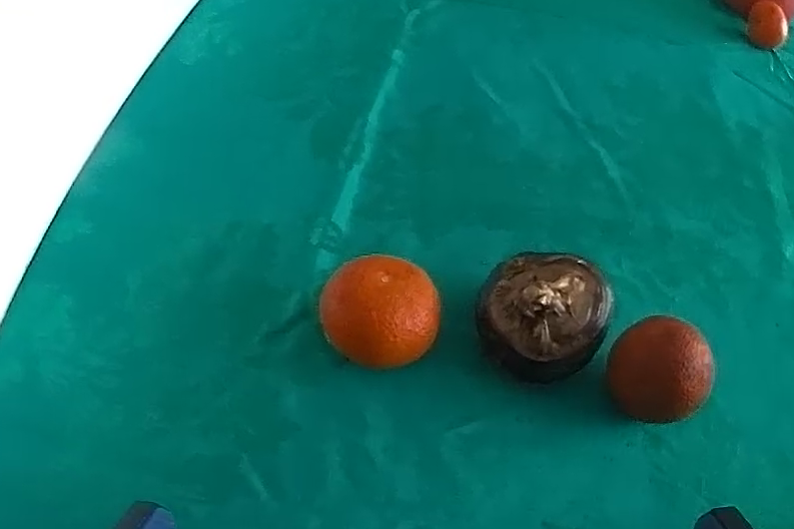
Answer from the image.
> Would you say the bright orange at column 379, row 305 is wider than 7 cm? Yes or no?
No
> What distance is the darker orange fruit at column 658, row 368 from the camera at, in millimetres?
163 mm from the camera.
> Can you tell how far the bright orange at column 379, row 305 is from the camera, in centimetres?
Approximately 16.9 cm.
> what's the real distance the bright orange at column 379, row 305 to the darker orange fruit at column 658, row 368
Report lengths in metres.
That's roughly 0.079 m.
